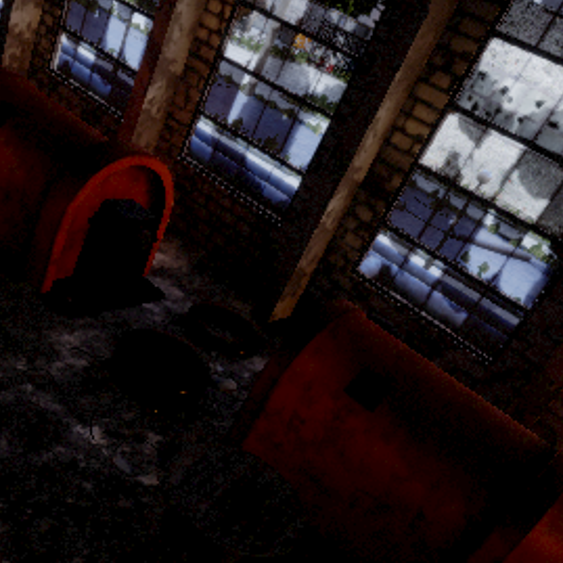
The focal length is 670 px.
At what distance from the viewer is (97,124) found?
1536cm

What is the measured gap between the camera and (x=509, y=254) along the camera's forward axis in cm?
2720

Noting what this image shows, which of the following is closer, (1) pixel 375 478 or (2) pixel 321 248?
(1) pixel 375 478

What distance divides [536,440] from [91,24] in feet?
107

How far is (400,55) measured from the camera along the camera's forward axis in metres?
11.0

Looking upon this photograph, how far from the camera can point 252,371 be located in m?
11.0

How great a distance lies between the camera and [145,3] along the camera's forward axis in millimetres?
46953

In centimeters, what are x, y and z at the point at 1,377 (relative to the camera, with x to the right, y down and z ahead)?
(-354, 120, 791)

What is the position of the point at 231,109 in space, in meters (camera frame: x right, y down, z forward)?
(-2.39, -7.14, 30.11)

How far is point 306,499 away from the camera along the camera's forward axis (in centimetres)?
798

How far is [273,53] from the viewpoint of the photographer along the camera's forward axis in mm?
53039

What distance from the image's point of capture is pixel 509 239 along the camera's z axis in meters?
29.8

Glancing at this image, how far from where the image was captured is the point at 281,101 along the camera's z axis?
37.1 meters

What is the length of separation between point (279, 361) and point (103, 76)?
1548cm

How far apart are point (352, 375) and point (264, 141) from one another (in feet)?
65.5

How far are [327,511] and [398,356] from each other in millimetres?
2007

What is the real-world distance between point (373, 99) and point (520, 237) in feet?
64.6

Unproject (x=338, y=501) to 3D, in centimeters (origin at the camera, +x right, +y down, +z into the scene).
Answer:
(64, 259, 777)

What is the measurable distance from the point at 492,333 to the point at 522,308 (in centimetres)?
365
